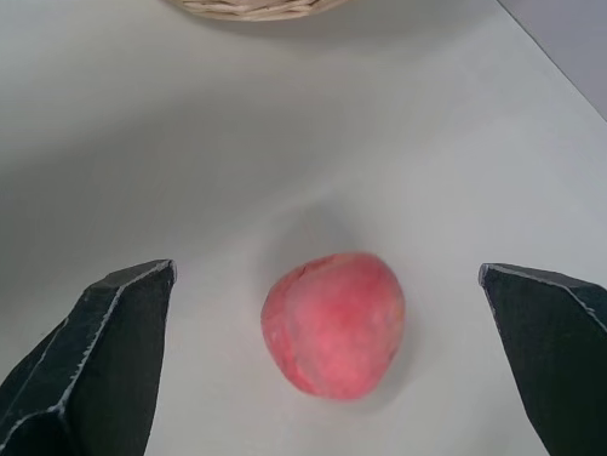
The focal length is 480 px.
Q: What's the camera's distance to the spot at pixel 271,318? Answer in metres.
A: Its depth is about 0.190 metres.
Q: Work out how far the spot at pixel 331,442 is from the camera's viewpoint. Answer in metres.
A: That's 0.204 metres.
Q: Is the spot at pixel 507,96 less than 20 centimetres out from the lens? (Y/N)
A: N
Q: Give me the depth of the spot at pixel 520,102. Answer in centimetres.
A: Maybe 29.9 centimetres.
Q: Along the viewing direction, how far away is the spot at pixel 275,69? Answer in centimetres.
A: Roughly 26.1 centimetres from the viewpoint.
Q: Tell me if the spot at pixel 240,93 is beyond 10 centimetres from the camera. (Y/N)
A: Y
